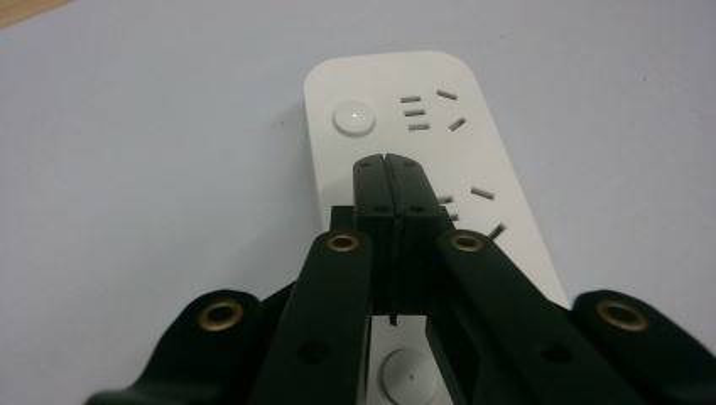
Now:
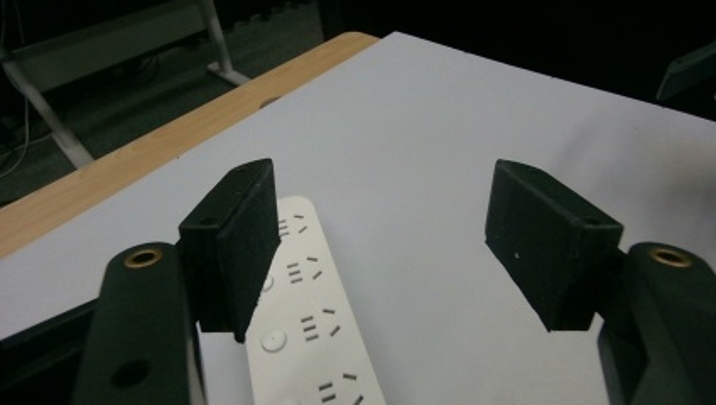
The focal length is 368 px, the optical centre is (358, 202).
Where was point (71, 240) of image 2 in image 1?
[0, 69]
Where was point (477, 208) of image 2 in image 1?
out of view
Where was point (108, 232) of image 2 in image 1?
[69, 66]
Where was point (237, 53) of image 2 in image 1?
out of view
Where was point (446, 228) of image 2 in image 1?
[687, 167]
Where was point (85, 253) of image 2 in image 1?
[23, 99]
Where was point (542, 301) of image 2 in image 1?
on the gripper
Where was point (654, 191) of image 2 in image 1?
out of view
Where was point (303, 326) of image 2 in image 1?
hidden
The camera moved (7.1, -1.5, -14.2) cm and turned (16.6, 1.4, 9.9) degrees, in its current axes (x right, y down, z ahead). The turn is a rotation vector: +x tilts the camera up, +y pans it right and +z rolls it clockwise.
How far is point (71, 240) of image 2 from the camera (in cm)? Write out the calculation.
In image 1: (0, 69)
Lens distortion: small
Without the rotation = (0, 69) rotated by (-16.6, -1.4, -9.9) degrees = (-13, 241)
Shift in x = -13 - 71 = -84 px
Pixels from centre = -13 - 358 = -371 px
Depth = (focal length · move right - pixels from centre · move ahead) / shift = (368 · 7.1 - (-371) · (-14.2)) / (-84) = (2612.8 - 5268.2) / (-84) = -2655.4 / (-84) = 31.6 cm
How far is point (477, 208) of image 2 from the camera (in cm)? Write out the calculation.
In image 1: out of view, so can't triangulate
Estimated depth ≈ 33.0 cm
